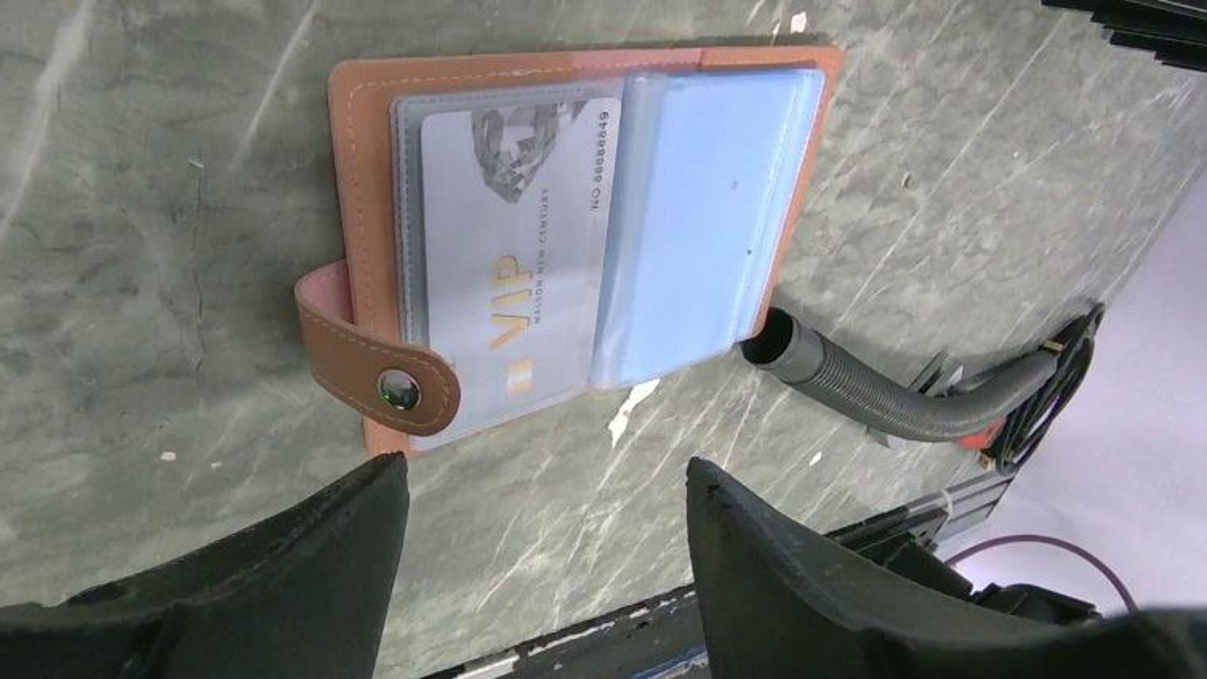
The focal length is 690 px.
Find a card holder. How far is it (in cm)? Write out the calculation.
Pixel: (700, 244)
Endpoints: (564, 54), (577, 391)
Size in pixels = sqrt((577 - 564)^2 + (391 - 54)^2) = 337 px
Actual size ≈ 9.5 cm
Depth = focal length * actual size / size in pixels = 690 * 9.5 / 337 = 19.5 cm
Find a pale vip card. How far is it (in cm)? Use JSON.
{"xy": [516, 159], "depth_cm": 16.0}
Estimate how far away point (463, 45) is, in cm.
15.0
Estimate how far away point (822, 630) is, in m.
0.069
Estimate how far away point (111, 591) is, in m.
0.078
